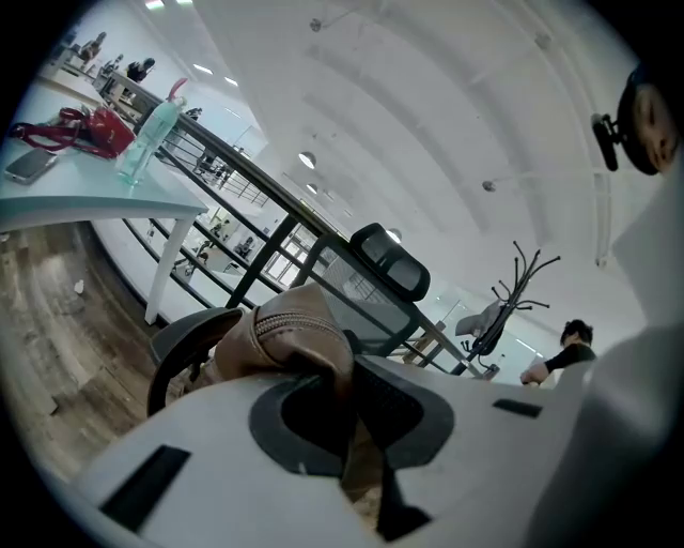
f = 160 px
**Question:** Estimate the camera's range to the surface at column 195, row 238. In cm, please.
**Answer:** I'd say 347.7 cm.

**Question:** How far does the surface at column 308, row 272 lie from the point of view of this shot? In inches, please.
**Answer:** Approximately 21.6 in.

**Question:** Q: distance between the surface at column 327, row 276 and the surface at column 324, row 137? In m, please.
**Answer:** Somewhere around 4.513 m.

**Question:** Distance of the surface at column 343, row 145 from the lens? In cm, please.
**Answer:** The depth is 338.1 cm.

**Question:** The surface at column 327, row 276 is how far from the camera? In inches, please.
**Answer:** About 22.1 in from the camera.

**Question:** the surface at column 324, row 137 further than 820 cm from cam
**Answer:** no

